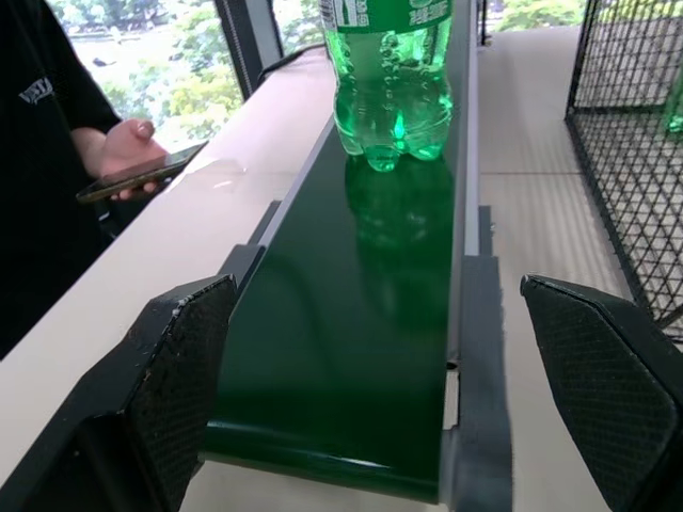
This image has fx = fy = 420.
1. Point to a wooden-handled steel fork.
no wooden-handled steel fork in this image
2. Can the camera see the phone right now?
yep
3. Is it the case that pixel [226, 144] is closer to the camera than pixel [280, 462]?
nope
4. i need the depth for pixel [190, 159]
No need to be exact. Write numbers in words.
forty-eight centimetres
